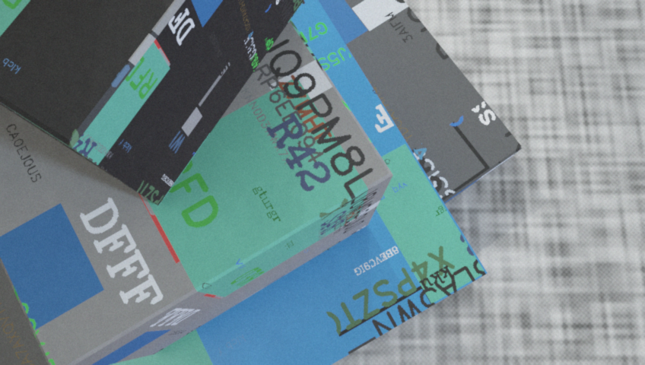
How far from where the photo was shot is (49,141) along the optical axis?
0.455 ft

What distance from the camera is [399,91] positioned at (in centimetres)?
25.4

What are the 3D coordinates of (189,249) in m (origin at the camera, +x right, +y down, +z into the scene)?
(-0.032, 0.016, 0.132)

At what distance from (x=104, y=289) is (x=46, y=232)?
20mm

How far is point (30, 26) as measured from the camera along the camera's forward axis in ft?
0.301

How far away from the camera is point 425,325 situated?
0.243 meters

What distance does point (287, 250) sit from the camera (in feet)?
0.504

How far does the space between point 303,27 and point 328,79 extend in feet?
0.325

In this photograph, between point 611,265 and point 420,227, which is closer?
point 420,227

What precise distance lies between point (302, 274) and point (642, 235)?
0.160 m

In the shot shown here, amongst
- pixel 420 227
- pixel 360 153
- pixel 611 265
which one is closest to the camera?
pixel 360 153

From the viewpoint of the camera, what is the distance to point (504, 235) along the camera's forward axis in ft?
0.827

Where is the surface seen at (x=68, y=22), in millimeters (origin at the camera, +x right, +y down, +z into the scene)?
(-42, -27, 92)

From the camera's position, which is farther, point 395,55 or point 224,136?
point 395,55

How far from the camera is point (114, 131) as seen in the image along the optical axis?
97 millimetres

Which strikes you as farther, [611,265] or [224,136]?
[611,265]

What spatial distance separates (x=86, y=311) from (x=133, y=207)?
0.026 meters

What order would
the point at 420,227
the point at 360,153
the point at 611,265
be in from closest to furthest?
the point at 360,153 → the point at 420,227 → the point at 611,265

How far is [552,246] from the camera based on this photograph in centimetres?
25.1

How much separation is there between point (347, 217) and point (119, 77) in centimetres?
8.5

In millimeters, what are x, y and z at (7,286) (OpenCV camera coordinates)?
(-133, 44, 233)

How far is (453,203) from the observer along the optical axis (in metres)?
0.256

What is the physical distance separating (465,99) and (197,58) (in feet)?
0.556
